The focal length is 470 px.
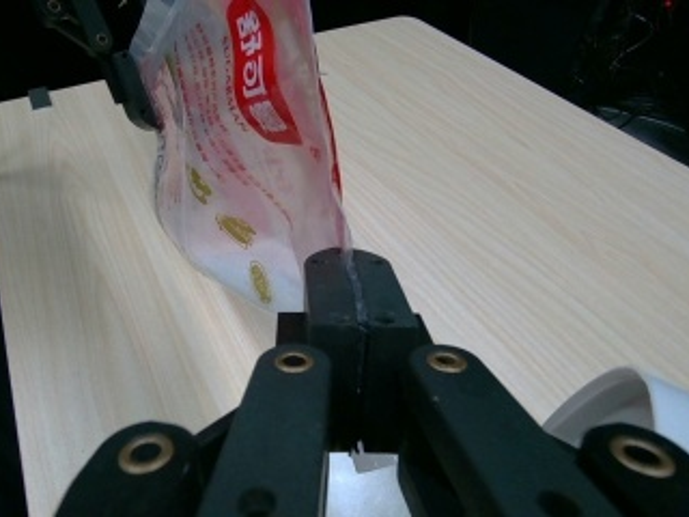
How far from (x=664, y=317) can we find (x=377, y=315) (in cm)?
34.6

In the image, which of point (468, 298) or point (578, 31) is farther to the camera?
point (578, 31)

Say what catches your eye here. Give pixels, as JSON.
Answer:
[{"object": "pouch", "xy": [246, 162]}]

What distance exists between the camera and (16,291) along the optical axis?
1.046 feet

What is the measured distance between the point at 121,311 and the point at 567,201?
1.250 ft

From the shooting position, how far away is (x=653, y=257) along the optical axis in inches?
15.38

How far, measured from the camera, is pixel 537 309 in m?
0.346

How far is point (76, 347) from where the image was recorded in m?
0.293

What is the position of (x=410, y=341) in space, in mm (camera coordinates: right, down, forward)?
(11, 14, 80)

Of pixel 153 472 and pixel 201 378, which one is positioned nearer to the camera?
pixel 153 472

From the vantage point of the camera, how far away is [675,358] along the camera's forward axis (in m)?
0.327

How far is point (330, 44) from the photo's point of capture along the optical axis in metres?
0.626

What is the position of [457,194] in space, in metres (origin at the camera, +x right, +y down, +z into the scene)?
(0.100, -0.057, 0.428)

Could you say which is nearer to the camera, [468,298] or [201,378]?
[201,378]

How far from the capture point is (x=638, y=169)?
47.2 centimetres

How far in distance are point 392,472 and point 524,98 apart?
461 millimetres

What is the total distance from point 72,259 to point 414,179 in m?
0.299

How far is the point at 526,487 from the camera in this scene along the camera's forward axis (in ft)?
0.165
